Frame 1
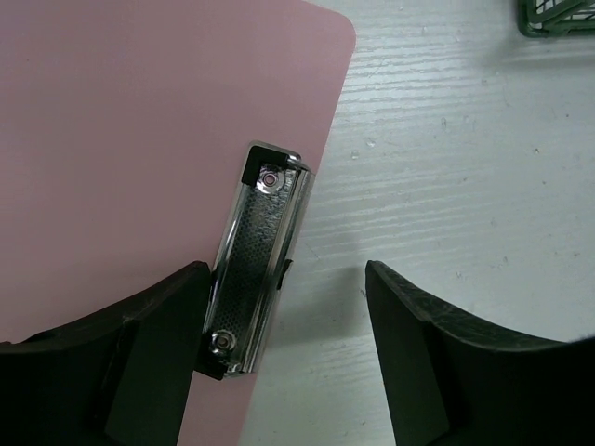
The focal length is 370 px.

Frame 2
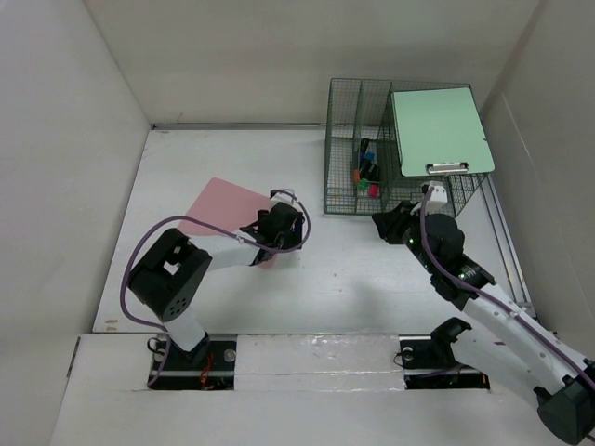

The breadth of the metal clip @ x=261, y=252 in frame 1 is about 1 in.
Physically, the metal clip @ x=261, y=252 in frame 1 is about 4 in in length.
